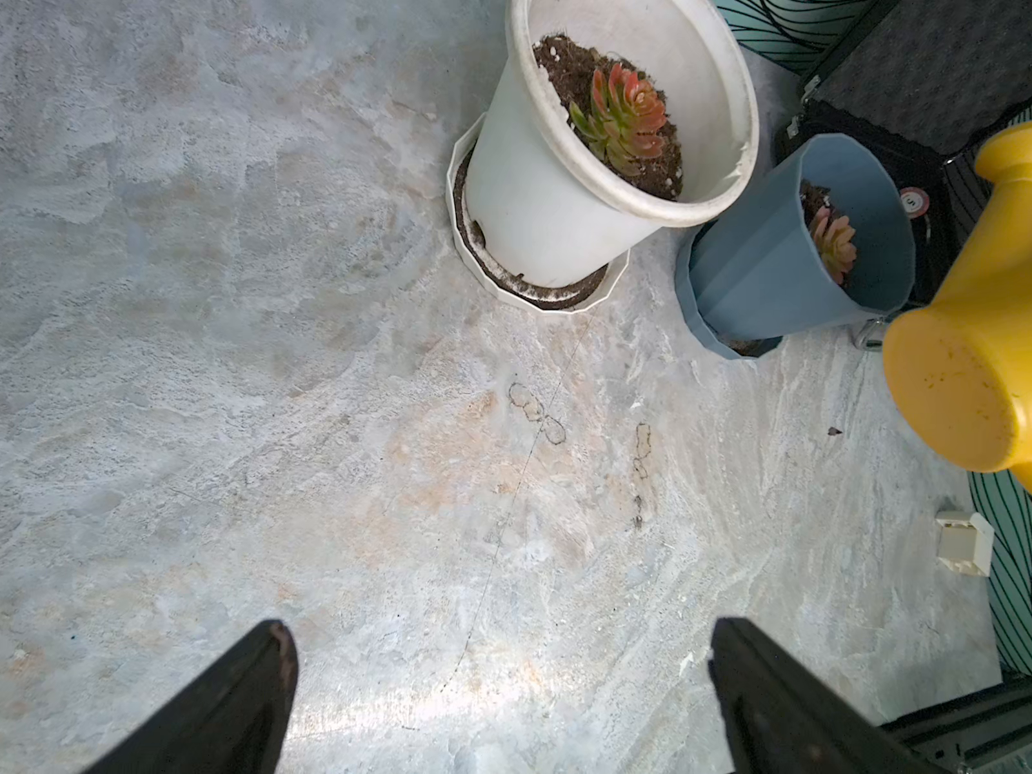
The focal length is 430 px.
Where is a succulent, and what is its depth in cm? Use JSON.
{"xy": [625, 119], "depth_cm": 26.7}
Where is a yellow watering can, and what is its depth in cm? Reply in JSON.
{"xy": [1008, 364], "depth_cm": 21.9}
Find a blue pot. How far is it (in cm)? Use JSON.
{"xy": [758, 288], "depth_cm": 35.1}
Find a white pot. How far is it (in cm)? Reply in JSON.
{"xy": [556, 211], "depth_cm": 25.7}
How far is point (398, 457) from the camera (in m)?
0.296
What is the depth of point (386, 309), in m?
0.308
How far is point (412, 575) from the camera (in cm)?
28.9
